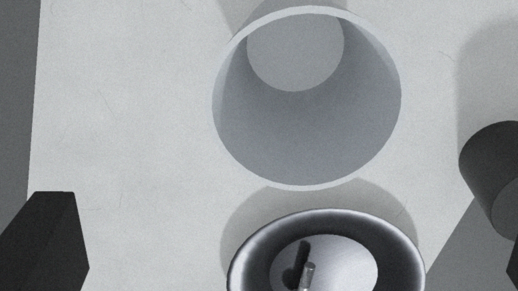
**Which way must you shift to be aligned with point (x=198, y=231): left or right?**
Looks like left.

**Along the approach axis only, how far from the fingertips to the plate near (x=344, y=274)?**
The plate near (x=344, y=274) is 19.3 centimeters ahead.

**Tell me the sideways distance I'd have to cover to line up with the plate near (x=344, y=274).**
Probably 6.0 centimeters to the right.

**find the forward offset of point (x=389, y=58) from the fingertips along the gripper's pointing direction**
About 11.3 centimeters.

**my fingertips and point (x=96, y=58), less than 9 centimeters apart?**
no

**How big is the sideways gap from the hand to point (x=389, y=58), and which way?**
Around 4.6 centimeters to the right.

